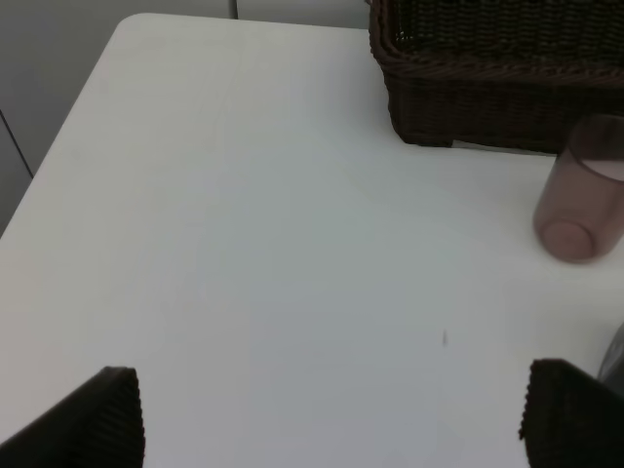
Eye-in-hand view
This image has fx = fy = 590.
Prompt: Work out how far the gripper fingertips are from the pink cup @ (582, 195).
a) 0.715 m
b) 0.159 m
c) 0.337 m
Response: c

